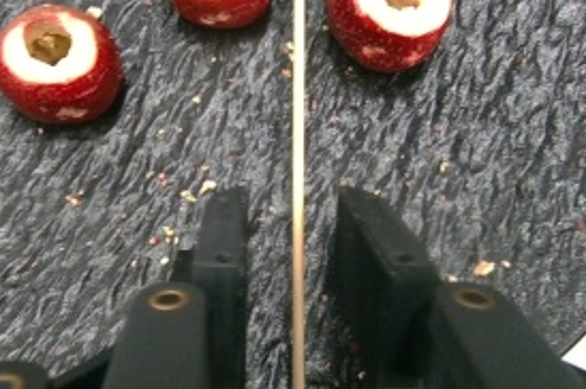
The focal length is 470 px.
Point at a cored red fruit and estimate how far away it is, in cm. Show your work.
Position in the image: (56, 60)
Endpoints: (58, 5), (58, 122)
Apparent size = 122 − 5 = 117 px
True size ≈ 2.8 cm
Depth = focal length × true size ÷ apparent size = 470 × 2.8 ÷ 117 = 11.2 cm
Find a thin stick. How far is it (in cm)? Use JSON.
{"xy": [298, 353], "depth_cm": 10.6}
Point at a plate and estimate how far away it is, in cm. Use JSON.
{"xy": [516, 142], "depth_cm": 12.0}
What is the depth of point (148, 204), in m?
0.12
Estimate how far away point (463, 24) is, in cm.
13.0
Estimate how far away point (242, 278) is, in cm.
7.7
